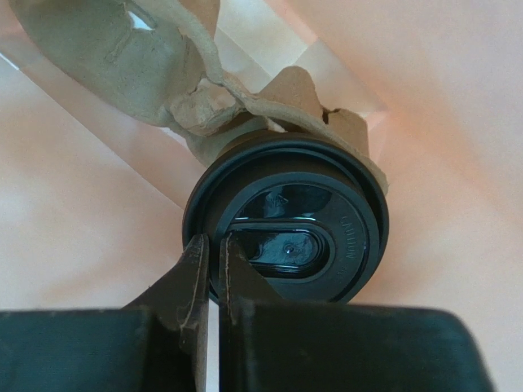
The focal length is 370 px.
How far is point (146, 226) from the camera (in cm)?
26.0
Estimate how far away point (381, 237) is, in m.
0.15
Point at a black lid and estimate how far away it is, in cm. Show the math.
Pixel: (288, 193)
Opposite edges: (189, 198), (387, 231)
Size in pixels = √((387 − 189)² + (231 − 198)²) = 201 px
Physical size ≈ 8.2 cm
Distance = focal length × physical size / size in pixels = 370 × 8.2 / 201 = 15.1 cm
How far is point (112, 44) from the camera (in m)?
0.22
